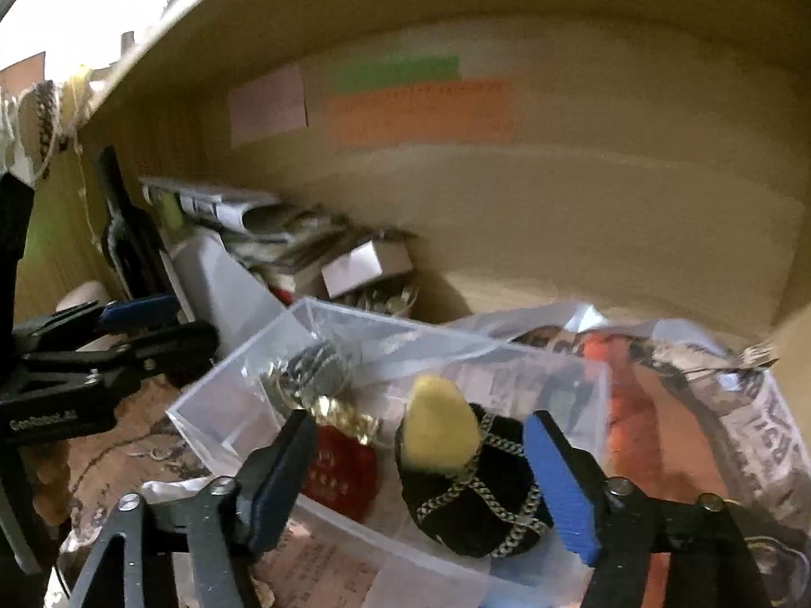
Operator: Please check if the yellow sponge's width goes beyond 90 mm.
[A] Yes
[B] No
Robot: [B] No
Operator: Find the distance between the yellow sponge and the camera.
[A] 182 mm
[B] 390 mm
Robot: [A] 182 mm
